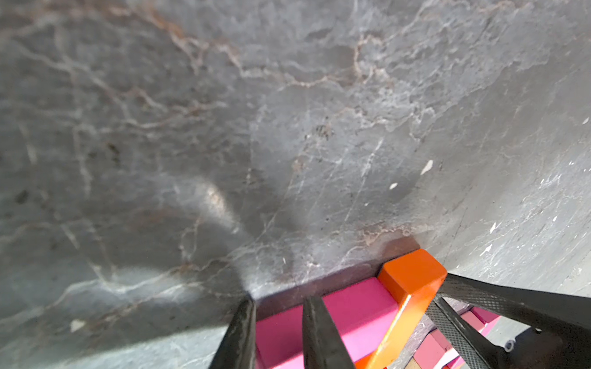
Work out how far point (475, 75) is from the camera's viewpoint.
9.4 centimetres

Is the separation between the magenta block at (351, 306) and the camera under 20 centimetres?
yes

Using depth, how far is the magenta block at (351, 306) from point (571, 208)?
27.1 centimetres

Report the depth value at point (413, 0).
6.5 centimetres

